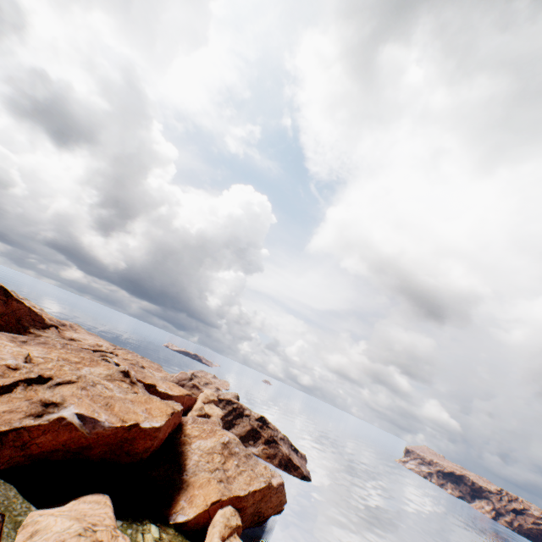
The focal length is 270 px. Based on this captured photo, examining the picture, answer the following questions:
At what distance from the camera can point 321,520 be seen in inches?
2355

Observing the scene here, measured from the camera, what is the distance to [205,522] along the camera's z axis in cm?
3869

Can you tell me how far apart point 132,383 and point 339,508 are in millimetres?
61140

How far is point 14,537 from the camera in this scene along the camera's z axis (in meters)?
21.7

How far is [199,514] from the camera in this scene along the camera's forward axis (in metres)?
38.2

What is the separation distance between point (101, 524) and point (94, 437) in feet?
38.0

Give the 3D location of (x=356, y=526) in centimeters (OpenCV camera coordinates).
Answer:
(2020, 6059, 6431)

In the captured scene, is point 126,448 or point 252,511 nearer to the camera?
point 126,448

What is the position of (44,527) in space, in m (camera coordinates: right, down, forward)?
(-18.66, 21.11, 22.33)

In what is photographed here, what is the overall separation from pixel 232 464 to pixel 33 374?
37230mm

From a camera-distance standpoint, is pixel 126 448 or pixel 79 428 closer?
pixel 79 428

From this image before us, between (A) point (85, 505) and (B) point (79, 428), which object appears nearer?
(A) point (85, 505)

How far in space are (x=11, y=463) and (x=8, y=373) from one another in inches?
549

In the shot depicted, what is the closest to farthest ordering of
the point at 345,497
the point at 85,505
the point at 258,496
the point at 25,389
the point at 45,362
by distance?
the point at 85,505
the point at 25,389
the point at 45,362
the point at 258,496
the point at 345,497

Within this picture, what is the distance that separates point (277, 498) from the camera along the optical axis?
48.8 metres

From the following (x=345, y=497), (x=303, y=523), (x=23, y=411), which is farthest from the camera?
(x=345, y=497)

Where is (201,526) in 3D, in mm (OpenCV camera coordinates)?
(-9790, 36215, 38438)

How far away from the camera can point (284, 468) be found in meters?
78.2

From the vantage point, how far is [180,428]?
2420 inches

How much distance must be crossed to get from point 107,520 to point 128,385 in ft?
111

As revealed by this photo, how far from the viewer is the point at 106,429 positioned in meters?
34.7

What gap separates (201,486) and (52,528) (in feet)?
84.3

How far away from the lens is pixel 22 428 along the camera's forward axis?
2852 centimetres
